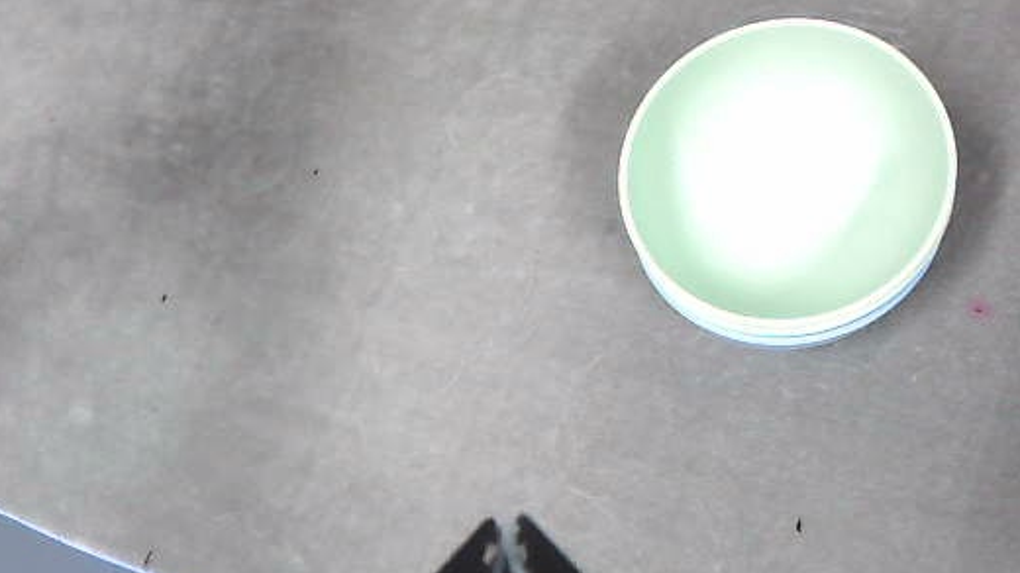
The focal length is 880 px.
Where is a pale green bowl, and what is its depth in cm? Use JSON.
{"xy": [787, 165], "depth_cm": 43.4}
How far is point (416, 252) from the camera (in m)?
0.507
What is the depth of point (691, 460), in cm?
43.3
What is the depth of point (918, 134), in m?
0.374
